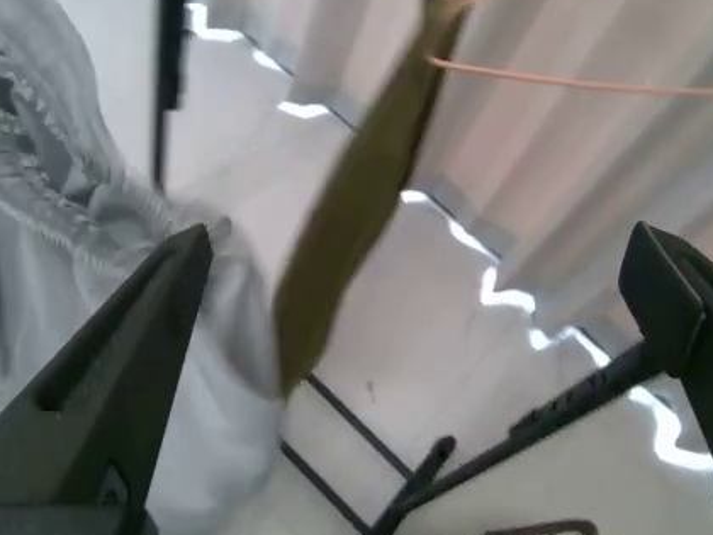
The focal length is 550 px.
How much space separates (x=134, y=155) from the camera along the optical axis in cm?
135.5

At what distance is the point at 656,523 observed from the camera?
124.3 centimetres

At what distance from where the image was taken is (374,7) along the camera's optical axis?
4.481 ft

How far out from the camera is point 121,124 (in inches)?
55.19

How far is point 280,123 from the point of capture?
62.39 inches

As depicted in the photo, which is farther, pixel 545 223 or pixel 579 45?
pixel 545 223

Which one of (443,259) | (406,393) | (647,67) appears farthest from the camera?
(443,259)

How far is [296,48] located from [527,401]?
1.177m

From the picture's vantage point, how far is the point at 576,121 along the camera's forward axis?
1.170m

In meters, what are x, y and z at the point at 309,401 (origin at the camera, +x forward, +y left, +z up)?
(1.145, 0.096, -0.276)

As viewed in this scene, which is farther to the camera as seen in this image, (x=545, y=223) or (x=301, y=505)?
(x=545, y=223)

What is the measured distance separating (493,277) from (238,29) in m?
1.104

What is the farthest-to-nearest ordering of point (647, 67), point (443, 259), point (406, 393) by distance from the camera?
point (443, 259), point (406, 393), point (647, 67)

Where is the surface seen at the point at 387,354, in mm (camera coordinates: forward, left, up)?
(1267, -73, -198)

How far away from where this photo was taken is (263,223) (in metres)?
1.366

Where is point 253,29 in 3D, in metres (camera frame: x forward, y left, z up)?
(1.689, 0.317, 0.735)

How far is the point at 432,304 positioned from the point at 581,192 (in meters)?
0.446

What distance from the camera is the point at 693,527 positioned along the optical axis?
1.266m

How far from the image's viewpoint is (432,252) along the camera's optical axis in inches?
58.59

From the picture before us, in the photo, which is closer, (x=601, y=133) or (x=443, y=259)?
(x=601, y=133)

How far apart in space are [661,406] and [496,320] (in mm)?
487

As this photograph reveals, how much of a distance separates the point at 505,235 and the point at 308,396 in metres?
0.696

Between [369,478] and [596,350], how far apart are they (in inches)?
29.07
